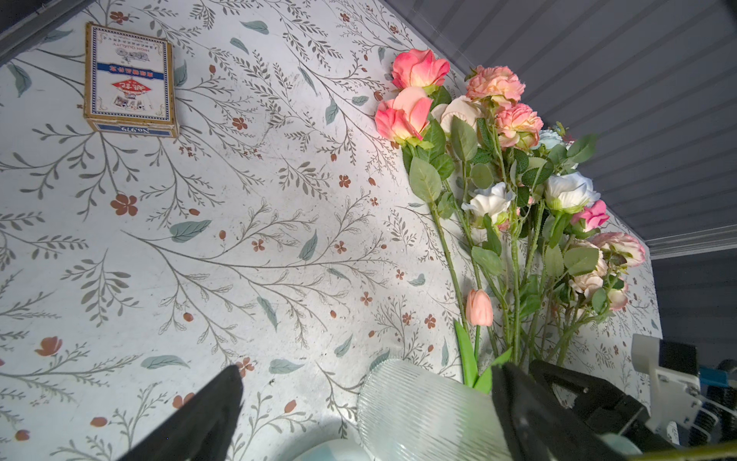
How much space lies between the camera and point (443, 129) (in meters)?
0.380

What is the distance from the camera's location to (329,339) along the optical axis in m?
0.266

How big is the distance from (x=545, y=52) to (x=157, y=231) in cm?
63.2

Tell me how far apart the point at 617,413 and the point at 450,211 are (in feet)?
0.836

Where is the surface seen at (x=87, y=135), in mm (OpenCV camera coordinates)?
(-239, -76, 219)

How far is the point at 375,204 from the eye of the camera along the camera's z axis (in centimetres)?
33.4

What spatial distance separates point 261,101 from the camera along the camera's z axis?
29.8cm

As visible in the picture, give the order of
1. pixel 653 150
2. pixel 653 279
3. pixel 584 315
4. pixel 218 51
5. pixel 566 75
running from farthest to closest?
1. pixel 653 279
2. pixel 653 150
3. pixel 566 75
4. pixel 584 315
5. pixel 218 51

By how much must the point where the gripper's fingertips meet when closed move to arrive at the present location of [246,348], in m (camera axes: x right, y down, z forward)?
(-0.109, 0.048, 0.138)

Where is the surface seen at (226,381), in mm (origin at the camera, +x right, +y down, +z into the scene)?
(-46, 46, 84)

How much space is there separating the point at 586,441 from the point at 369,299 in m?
0.244

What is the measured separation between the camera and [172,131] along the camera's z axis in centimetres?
23.9

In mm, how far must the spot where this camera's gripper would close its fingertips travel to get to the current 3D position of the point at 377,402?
172

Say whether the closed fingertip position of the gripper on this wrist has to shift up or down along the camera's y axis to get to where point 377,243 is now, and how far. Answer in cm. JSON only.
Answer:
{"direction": "up", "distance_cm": 3.6}

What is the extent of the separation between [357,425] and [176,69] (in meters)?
0.384

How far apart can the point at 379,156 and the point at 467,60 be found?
33.4 centimetres

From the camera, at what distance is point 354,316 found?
28.4 centimetres

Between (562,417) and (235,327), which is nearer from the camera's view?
(562,417)

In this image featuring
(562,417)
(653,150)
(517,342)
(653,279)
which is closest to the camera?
(562,417)

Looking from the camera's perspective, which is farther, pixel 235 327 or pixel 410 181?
pixel 410 181

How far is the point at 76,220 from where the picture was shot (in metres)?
0.203

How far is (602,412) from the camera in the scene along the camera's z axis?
0.249 m

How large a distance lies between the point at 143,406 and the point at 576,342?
1.962 feet

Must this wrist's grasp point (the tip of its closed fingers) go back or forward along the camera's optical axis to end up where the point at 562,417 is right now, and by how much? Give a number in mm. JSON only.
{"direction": "back", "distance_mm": 27}

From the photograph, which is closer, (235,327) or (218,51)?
(235,327)

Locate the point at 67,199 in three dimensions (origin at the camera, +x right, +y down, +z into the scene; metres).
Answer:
(-0.238, -0.023, 0.203)

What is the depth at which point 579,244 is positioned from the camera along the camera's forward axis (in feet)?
1.362
